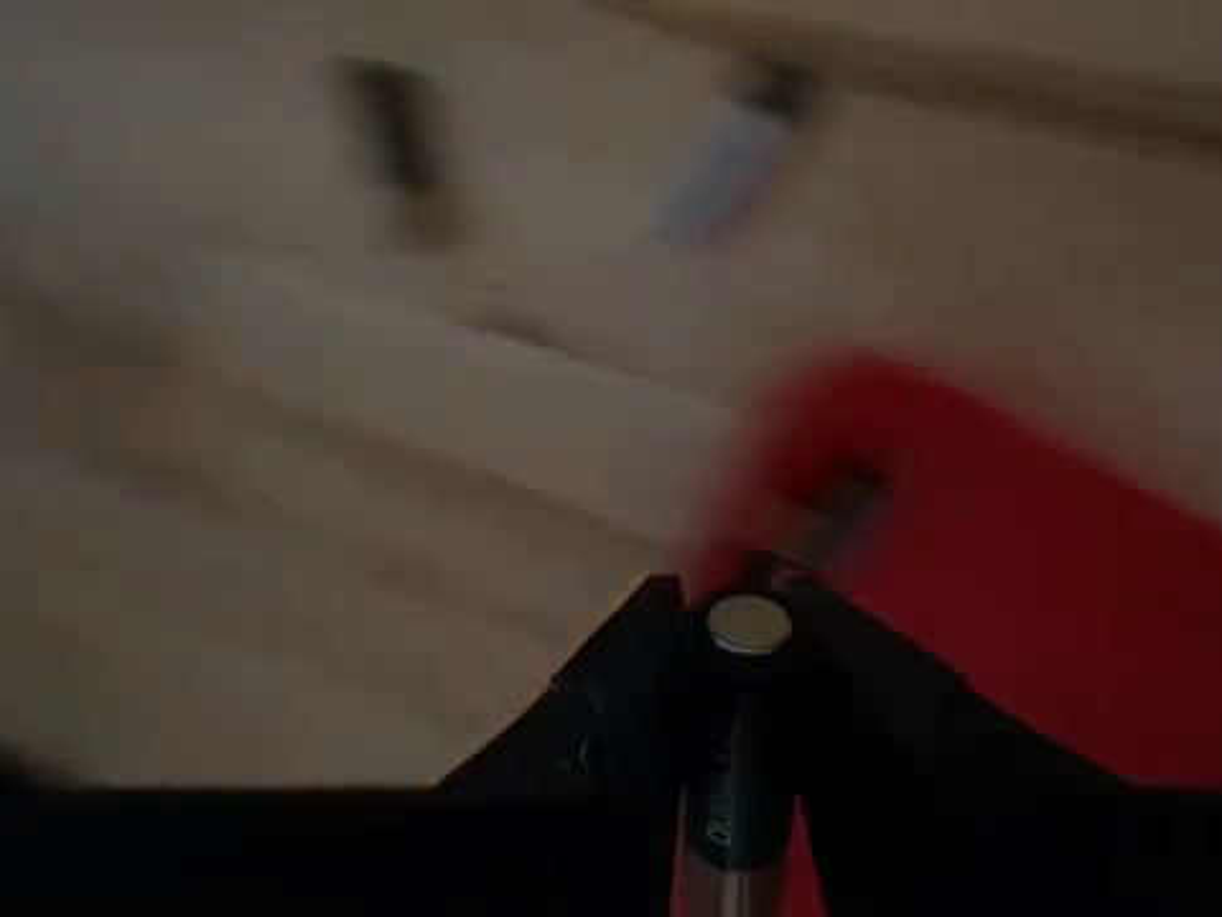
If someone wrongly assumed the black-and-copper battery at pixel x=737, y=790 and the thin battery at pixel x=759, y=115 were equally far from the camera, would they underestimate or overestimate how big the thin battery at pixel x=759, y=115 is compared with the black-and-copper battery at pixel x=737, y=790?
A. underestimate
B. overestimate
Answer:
A
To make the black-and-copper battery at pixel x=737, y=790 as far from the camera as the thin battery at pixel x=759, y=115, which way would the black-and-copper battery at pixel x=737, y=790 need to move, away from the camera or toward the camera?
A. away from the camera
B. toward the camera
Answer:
A
